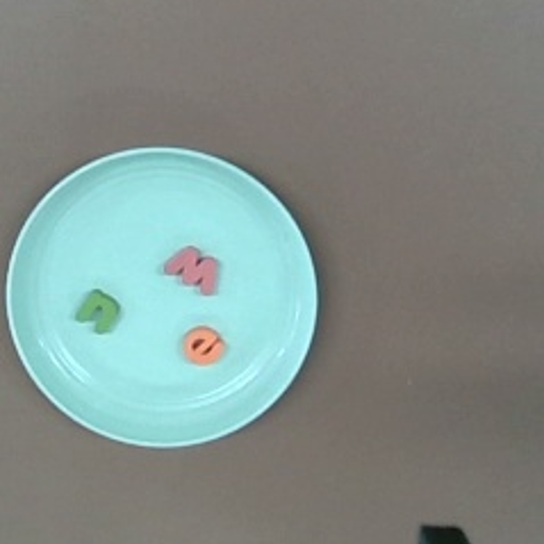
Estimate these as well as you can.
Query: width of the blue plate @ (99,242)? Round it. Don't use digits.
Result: Twenty centimetres.
